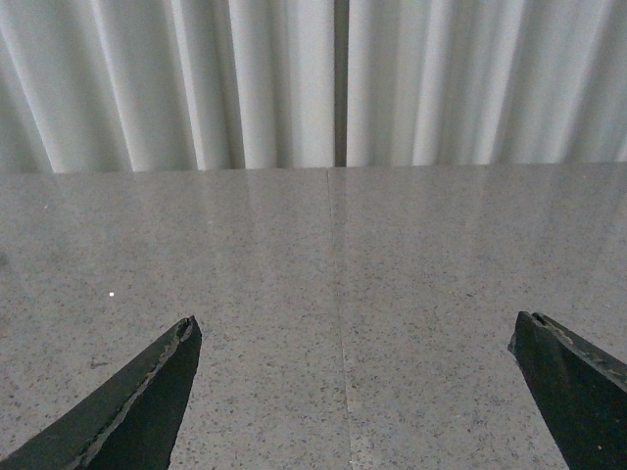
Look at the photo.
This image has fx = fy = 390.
i need the depth for the speckled table at [333, 245]
Use a full sentence.
Along the camera's viewing axis, the speckled table at [333, 245] is 46.1 cm out.

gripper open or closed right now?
open

How far is the spot at pixel [398, 20] from me, looking through this camera? Answer in a sentence.
The distance from the camera to the spot at pixel [398, 20] comes out to 59.7 cm.

What's the z-distance of the spot at pixel [203, 300] from the camera? Use a full sentence.
The spot at pixel [203, 300] lies at roughly 37.4 cm from the camera.

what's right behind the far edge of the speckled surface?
a pale pleated curtain

Tell me which of the spot at pixel [292, 389] and the spot at pixel [561, 394] sits nearer to the lens. Use a full sentence.
In the comparison between the spot at pixel [292, 389] and the spot at pixel [561, 394], the closer to the camera is the spot at pixel [561, 394].

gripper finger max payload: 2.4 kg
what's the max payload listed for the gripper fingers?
The listed max payload is 2.4 kg.

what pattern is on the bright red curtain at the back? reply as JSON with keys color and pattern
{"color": "white or light grey, not red", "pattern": "none, just plain vertical folds"}

